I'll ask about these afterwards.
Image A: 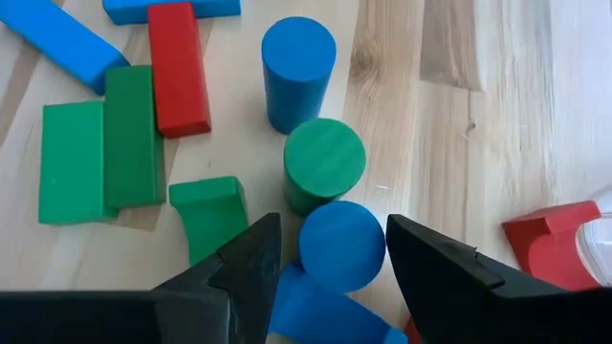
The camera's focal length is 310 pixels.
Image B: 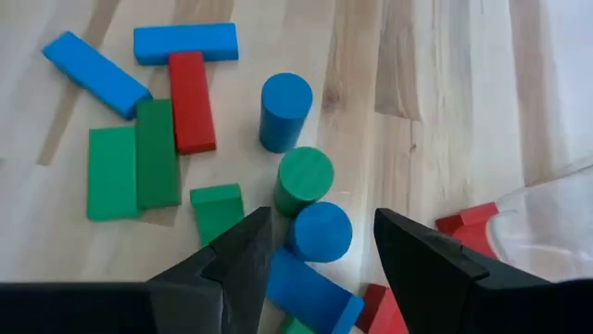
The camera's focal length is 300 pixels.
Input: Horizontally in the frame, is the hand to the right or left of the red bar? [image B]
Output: right
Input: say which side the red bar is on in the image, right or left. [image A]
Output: left
